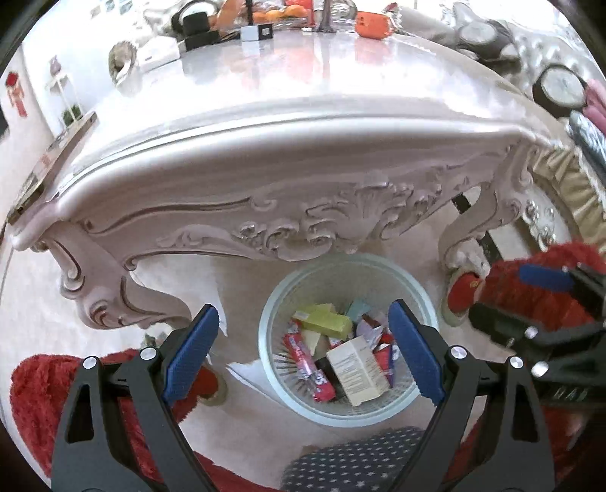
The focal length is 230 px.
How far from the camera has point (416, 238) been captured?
63.5cm

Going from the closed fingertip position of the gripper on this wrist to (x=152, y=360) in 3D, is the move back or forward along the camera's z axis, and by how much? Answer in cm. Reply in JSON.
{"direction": "back", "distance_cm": 6.9}

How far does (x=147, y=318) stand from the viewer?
31.6cm

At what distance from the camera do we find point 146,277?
57.6 centimetres

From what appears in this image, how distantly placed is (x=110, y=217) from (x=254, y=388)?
44.9cm

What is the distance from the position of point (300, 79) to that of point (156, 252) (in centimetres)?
23.0

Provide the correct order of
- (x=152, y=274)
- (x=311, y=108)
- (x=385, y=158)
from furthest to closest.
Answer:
(x=152, y=274)
(x=385, y=158)
(x=311, y=108)

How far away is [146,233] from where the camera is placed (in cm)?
20.0

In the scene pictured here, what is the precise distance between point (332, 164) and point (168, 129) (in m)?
0.12

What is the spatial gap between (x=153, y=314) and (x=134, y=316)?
0.135 ft

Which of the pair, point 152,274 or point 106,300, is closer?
point 106,300

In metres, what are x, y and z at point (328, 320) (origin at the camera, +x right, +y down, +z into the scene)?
(0.041, 0.115, 0.345)

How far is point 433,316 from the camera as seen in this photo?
29.1cm

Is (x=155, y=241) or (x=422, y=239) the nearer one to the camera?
(x=155, y=241)

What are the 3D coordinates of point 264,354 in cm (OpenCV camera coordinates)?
(-4.8, 13.8, 27.3)

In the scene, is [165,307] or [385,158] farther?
[165,307]

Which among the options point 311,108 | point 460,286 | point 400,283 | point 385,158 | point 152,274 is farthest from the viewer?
point 152,274

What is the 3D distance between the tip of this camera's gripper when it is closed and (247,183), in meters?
0.10

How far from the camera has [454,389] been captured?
0.05 metres

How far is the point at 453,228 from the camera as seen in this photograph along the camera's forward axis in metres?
0.47

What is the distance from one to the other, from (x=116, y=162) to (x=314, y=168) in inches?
5.49

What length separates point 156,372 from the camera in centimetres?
6.0

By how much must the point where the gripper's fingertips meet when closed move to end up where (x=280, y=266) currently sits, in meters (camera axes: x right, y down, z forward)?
(-0.056, 0.018, 0.467)

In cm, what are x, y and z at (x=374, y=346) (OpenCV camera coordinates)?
(11.7, 16.2, 34.0)

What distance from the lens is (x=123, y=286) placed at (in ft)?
0.78

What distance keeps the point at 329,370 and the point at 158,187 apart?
0.33m

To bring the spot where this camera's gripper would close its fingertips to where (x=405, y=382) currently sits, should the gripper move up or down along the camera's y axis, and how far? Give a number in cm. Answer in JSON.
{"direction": "down", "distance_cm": 16.3}
